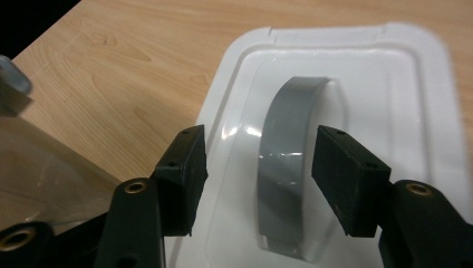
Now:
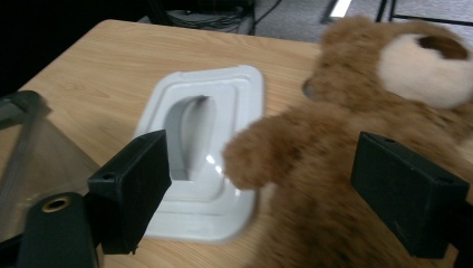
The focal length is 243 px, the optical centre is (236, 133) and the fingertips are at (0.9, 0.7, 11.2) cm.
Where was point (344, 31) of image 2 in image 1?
out of view
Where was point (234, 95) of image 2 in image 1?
[384, 83]
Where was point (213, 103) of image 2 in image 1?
[337, 93]
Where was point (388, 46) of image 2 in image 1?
out of view
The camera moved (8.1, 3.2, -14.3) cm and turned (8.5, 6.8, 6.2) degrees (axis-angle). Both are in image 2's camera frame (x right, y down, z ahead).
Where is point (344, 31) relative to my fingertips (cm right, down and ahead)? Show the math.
Same point in image 1: out of view, so can't triangulate
Depth by eye: about 22.1 cm
Right of the camera = (x - centre x) * depth / focal length = (344 - 236) * 22.1 / 243 = 9.8 cm
Down from the camera = (y - centre y) * depth / focal length = (31 - 133) * 22.1 / 243 = -9.3 cm
Offset = (right, down, depth) - fingertips = (9.8, -9.3, 22.1) - (0.9, 0.7, 11.2) = (8.9, -10.0, 10.9) cm
Would the fingertips close on that exact spot? no
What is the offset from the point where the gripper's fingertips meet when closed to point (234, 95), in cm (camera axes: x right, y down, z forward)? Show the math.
Same point in image 1: (384, 83)
Lens distortion: small
Without the rotation = (384, 83) rotated by (-8.5, -6.8, -6.2) degrees = (340, 109)
Disparity in x = 340 - 234 = 106 px
Pixels from centre = 340 - 236 = 104 px
Depth = (focal length * move right - pixels from centre * move ahead) / disparity = (243 * 8.1 - 104 * (-14.3)) / 106 = (1968.3 - (-1487.2)) / 106 = 3455.5 / 106 = 32.6 cm
Right of the camera = (x - centre x) * depth / focal length = (234 - 236) * 32.6 / 243 = -0.3 cm
Down from the camera = (y - centre y) * depth / focal length = (95 - 133) * 32.6 / 243 = -5.1 cm
Offset = (right, down, depth) - fingertips = (-0.3, -5.1, 32.6) - (0.9, 0.7, 11.2) = (-1.2, -5.8, 21.4) cm
Would the fingertips close on that exact spot? no
